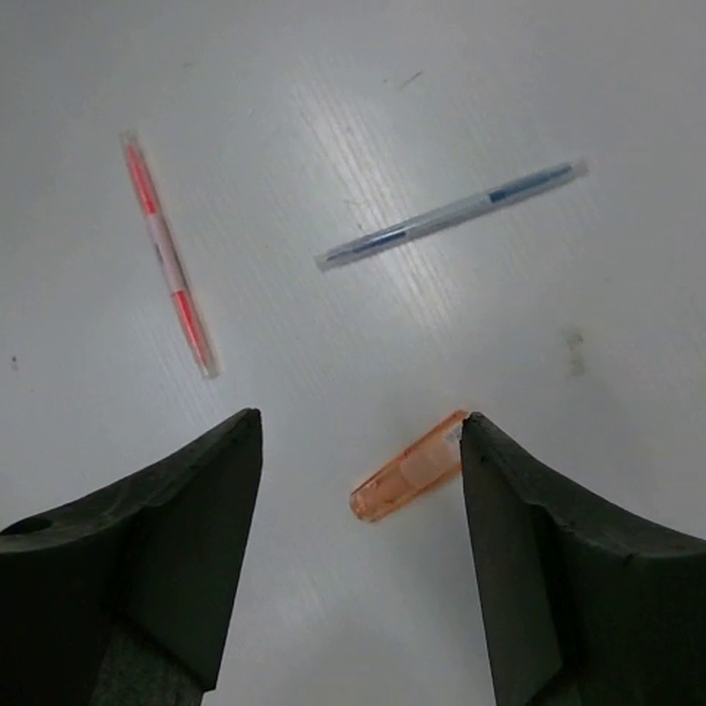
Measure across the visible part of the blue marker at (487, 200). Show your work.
Actual span ≈ 15.3 cm
Edges: (318, 264), (584, 165)
Apparent span = √((584 − 318)² + (264 − 165)²) = 284 px
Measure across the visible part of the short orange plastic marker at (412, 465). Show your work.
Actual span ≈ 2.6 cm
Edges: (402, 452), (431, 489)
Apparent span = √((431 − 402)² + (489 − 452)²) = 47 px
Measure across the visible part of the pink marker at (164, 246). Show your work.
Actual span ≈ 15.5 cm
Edges: (124, 132), (210, 375)
Apparent span = √((210 − 124)² + (375 − 132)²) = 258 px
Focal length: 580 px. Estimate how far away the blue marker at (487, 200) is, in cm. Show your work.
Depth = focal length × actual span ÷ apparent span = 580 × 15.3 ÷ 284 = 31.2 cm
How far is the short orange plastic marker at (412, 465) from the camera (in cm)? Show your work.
Depth = focal length × actual span ÷ apparent span = 580 × 2.6 ÷ 47 = 32.1 cm
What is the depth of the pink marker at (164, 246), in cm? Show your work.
Depth = focal length × actual span ÷ apparent span = 580 × 15.5 ÷ 258 = 34.8 cm
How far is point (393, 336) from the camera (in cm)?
32.3
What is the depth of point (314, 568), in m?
0.333
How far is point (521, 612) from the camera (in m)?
0.083
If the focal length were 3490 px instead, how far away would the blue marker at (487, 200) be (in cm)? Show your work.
Depth = focal length × actual span ÷ apparent span = 3490 × 15.3 ÷ 284 = 188.0 cm
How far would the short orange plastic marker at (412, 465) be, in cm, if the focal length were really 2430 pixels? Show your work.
Depth = focal length × actual span ÷ apparent span = 2430 × 2.6 ÷ 47 = 134.4 cm
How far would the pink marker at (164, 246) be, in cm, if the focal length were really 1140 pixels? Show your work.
Depth = focal length × actual span ÷ apparent span = 1140 × 15.5 ÷ 258 = 68.5 cm
